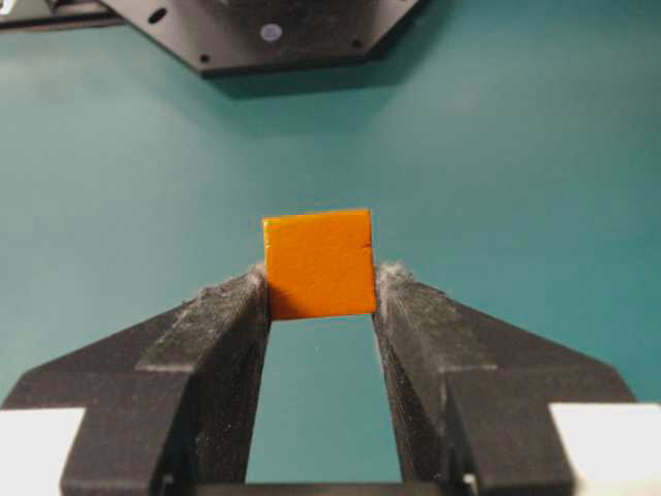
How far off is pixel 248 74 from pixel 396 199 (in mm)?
101

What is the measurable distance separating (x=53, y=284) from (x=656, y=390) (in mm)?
262

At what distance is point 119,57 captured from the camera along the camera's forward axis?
35.2cm

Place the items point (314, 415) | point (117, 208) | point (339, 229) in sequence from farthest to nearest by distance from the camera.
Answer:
1. point (117, 208)
2. point (314, 415)
3. point (339, 229)

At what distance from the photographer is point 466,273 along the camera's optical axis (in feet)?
0.975

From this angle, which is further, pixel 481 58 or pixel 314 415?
pixel 481 58

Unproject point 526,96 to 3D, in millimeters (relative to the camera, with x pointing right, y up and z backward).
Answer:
(100, 80, -334)

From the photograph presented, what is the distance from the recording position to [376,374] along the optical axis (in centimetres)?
27.9

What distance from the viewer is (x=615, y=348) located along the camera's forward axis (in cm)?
28.1

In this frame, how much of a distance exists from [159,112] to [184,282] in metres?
0.095

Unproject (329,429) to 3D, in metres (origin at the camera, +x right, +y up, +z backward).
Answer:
(0.001, -0.069, -0.271)

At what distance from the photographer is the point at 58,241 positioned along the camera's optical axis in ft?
1.016

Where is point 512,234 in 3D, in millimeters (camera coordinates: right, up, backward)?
(84, 11, -304)

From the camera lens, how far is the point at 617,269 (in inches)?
11.66

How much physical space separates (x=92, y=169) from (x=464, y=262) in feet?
0.598

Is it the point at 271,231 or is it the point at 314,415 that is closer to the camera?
the point at 271,231

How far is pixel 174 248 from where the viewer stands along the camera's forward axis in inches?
12.06

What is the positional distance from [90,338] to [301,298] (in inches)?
6.57

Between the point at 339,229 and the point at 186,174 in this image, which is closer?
the point at 339,229

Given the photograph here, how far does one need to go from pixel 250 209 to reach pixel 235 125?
1.88 inches

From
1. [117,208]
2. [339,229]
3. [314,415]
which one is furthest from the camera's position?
[117,208]

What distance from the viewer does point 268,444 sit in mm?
269

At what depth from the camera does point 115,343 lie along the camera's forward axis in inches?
3.96
